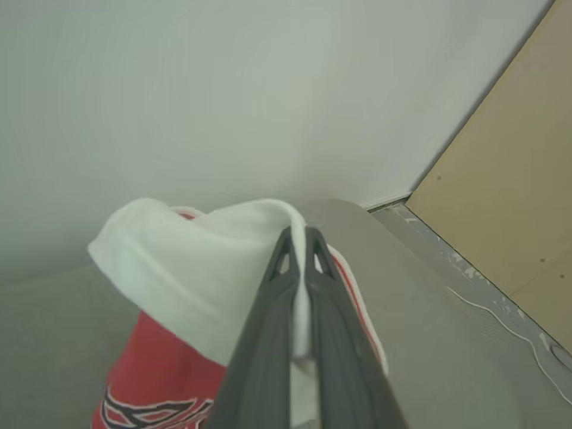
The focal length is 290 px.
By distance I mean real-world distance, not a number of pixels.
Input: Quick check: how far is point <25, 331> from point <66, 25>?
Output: Looks like 33.8 centimeters.
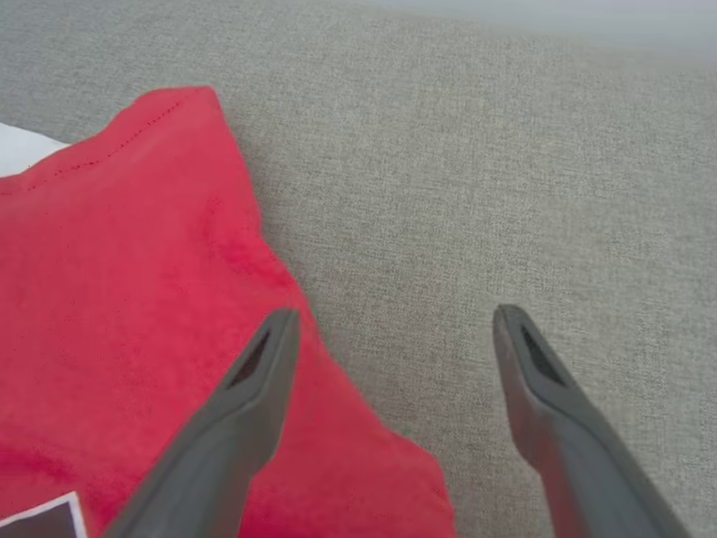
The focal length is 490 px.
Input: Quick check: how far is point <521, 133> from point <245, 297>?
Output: Looks like 15.4 centimeters.
